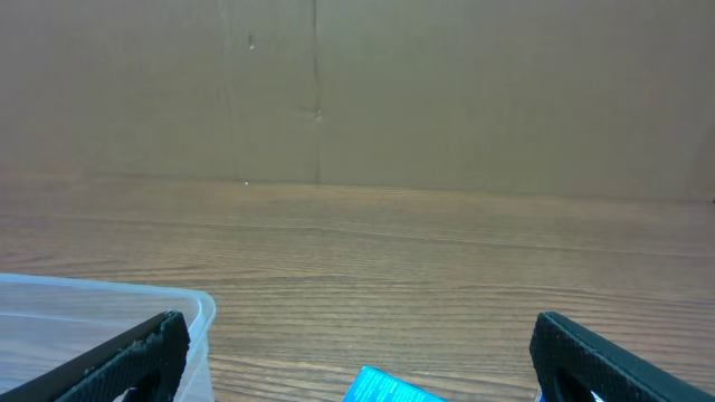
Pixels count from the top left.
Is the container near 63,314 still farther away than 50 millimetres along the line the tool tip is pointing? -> yes
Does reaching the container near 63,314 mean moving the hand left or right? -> left
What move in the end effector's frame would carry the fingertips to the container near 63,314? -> left: 207 millimetres / down: 109 millimetres / forward: 125 millimetres
